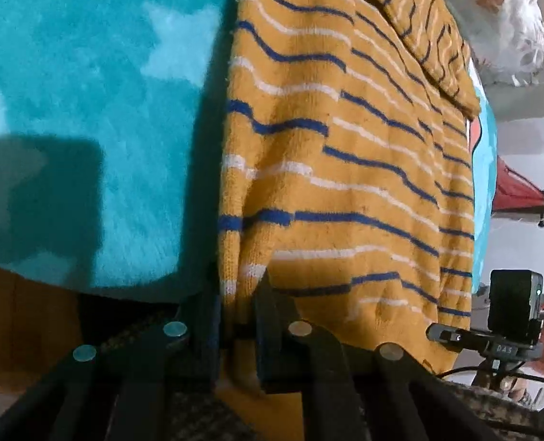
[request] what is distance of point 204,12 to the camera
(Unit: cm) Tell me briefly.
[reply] Approximately 11.7 cm.
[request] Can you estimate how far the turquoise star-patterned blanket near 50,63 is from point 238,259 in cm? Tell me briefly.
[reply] roughly 10.8 cm
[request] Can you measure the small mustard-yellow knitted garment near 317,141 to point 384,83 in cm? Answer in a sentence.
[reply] They're about 11.2 cm apart.
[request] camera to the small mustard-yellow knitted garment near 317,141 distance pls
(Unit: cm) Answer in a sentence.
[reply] Its depth is about 12.3 cm.
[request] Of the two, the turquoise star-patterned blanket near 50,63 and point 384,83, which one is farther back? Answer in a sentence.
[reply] Point 384,83 is the farther one.
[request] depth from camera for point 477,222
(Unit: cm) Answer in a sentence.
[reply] It's about 49.9 cm away.
